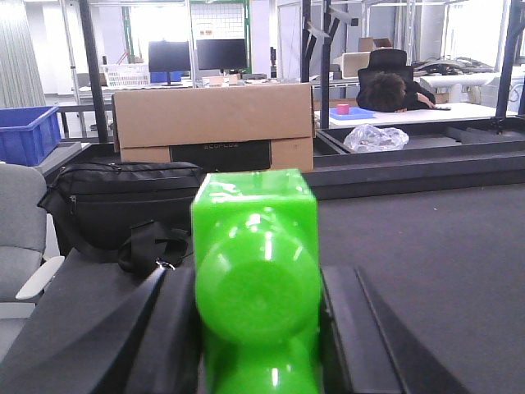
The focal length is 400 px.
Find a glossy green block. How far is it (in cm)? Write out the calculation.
Position in the image: (256, 279)
Edges: (195, 286), (321, 280)
Apparent size = sqrt((321 - 195)^2 + (286 - 280)^2) = 126 px
Real size: about 2.7 cm
Depth = focal length * real size / apparent size = 400 * 2.7 / 126 = 8.6 cm
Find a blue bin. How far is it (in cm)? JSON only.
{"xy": [26, 134], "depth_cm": 139.8}
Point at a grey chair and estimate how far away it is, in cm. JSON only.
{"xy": [20, 238], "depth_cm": 112.8}
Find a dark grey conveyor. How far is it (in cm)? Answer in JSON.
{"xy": [435, 263], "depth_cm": 70.2}
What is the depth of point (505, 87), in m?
2.021
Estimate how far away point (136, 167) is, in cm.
81.4
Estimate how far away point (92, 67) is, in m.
1.745
